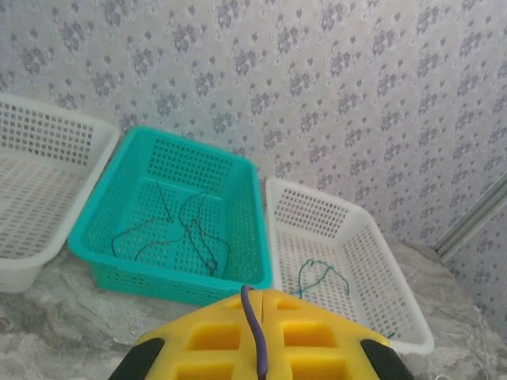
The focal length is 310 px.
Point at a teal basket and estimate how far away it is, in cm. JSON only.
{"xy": [169, 226], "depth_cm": 57.7}
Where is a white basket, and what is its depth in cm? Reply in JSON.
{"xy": [55, 150], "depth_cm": 57.6}
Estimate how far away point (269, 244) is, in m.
0.494
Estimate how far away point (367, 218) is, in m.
0.696
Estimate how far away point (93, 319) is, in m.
0.398
